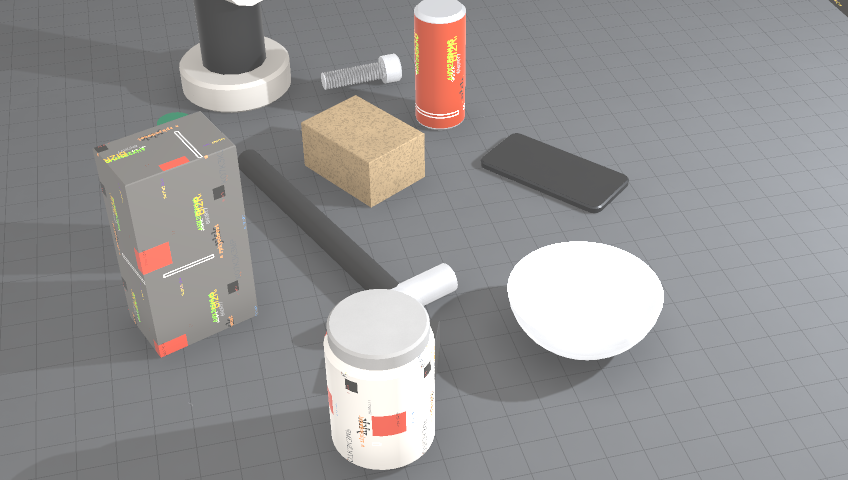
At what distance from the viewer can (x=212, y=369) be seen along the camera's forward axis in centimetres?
98.0

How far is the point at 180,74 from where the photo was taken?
1.31 metres

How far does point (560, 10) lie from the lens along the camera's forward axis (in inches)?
57.69

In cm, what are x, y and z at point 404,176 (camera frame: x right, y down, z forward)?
(-1.9, -6.3, 116.6)

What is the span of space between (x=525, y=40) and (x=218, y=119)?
1.256ft

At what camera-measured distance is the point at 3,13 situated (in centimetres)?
147.6

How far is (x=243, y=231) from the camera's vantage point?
38.22 inches

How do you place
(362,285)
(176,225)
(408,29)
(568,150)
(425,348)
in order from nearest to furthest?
(425,348), (176,225), (362,285), (568,150), (408,29)

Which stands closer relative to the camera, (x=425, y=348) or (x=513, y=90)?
(x=425, y=348)

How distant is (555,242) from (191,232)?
35.1cm

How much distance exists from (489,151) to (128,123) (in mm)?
394

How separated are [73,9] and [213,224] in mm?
661

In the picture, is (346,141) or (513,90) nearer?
(346,141)

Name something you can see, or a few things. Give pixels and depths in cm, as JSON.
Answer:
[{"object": "bowl", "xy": [585, 299], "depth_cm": 103.4}, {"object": "box", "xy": [363, 150], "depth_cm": 113.4}]

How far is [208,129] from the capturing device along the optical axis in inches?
36.92

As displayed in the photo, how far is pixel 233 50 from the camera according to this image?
4.154 feet

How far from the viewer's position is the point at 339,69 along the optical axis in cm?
131.0

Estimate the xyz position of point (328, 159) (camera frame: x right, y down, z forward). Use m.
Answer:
(-0.095, -0.080, 1.169)
